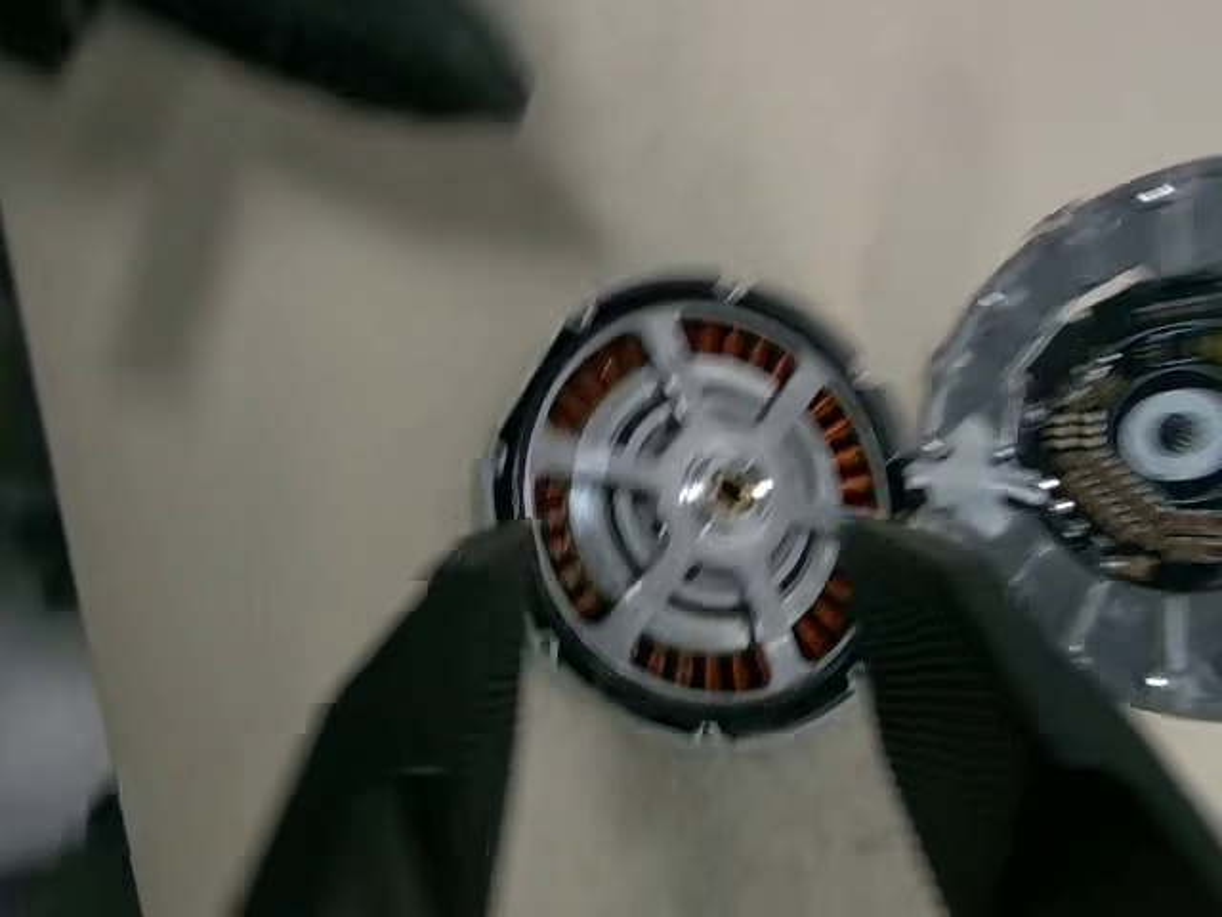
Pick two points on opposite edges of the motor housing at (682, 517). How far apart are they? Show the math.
True span ~ 8.6 cm
Opposite edges: (639, 715), (733, 288)
Span in pixels = sqrt((733 - 639)**2 + (715 - 288)**2) = 437 px
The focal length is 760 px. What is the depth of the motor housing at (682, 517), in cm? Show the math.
Depth = focal length * true span / span in pixels = 760 * 8.6 / 437 = 15.0 cm
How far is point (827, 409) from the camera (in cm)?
15.5
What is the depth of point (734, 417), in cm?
15.4
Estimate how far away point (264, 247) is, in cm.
16.6
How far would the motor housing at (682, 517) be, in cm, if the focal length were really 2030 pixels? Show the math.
Depth = focal length * true span / span in pixels = 2030 * 8.6 / 437 = 39.9 cm
